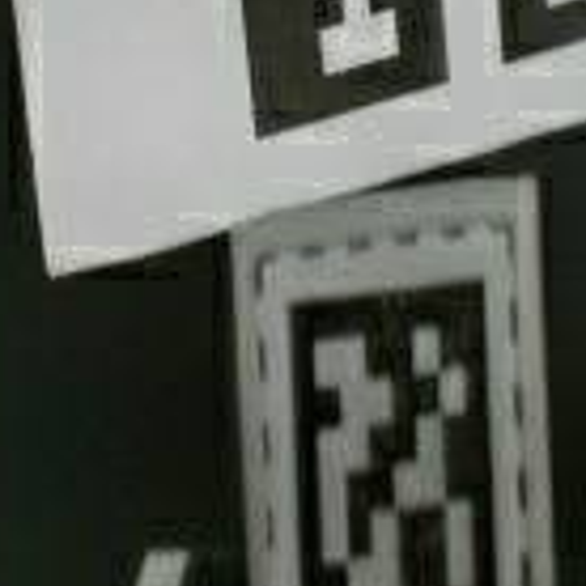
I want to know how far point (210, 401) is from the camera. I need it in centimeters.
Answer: It's roughly 16.8 cm from the lens.
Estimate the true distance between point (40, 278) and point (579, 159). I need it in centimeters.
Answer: That's roughly 13.2 cm.
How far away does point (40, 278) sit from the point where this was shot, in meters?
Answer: I'd estimate 0.167 m.
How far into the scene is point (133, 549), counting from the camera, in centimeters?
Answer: About 17.2 cm from the camera.
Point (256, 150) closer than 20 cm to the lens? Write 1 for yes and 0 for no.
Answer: 1
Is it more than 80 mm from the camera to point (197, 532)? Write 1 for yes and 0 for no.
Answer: 1
